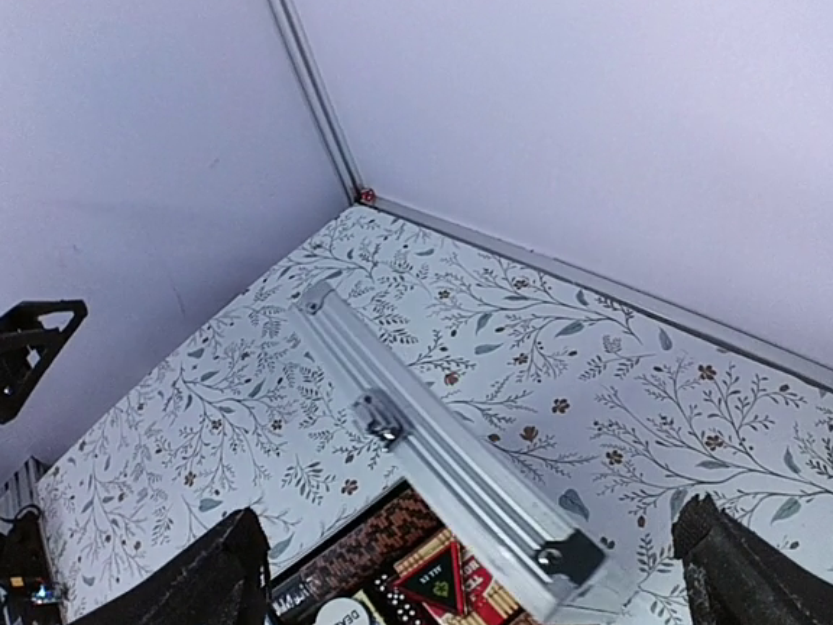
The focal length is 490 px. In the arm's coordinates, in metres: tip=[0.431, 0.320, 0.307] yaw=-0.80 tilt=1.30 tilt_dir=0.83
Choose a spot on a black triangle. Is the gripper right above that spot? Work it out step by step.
Black triangle: at (436, 583)
Spot straight below the gripper: (514, 596)
Error right in the picture ≈ -0.089 m
Error up in the picture ≈ 0.062 m
Picture right, in the arm's axes = (cos(yaw), sin(yaw)) = (cos(-0.80), sin(-0.80)) = (0.697, -0.717)
Picture up, in the arm's axes = (-sin(yaw), cos(yaw)) = (0.717, 0.697)
Move = error right · picture right + error up · picture up = -0.089 · (0.697, -0.717) + 0.062 · (0.717, 0.697) = (-0.018, 0.107) m
Goal = tip + move = (0.431, 0.320) + (-0.018, 0.107) = (0.413, 0.427) m
Distance to move = √((-0.018)² + 0.107²) = 0.109 m
Lined up (within 0.02 m)? 0.109 ≥ 0.02, so no
